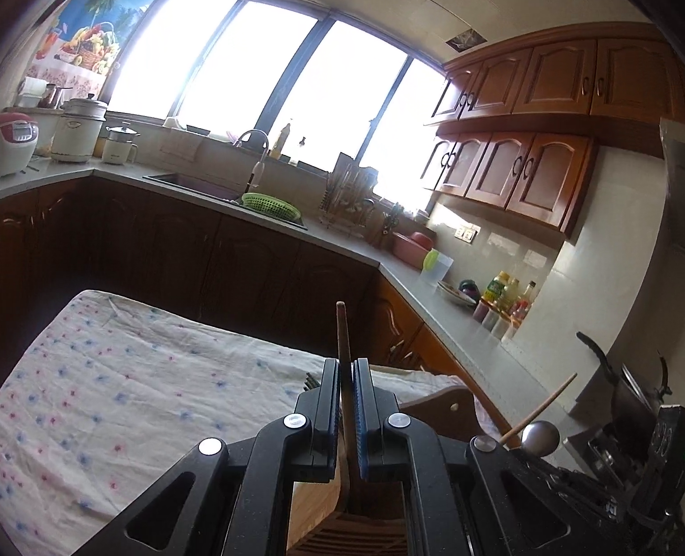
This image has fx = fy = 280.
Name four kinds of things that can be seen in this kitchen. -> Cabinets, windows, bottles, green basket
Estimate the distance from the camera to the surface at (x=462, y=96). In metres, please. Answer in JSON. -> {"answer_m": 1.43}
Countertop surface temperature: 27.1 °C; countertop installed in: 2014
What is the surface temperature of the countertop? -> The countertop's surface temperature is 27.1 °C.
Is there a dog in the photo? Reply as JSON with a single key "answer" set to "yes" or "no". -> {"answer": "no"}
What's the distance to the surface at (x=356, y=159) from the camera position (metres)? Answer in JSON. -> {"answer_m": 1.87}
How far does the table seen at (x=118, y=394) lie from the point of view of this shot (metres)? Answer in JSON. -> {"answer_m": 0.21}
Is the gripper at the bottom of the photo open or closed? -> The gripper is closed or nearly closed, with its two fingertips very near each other.
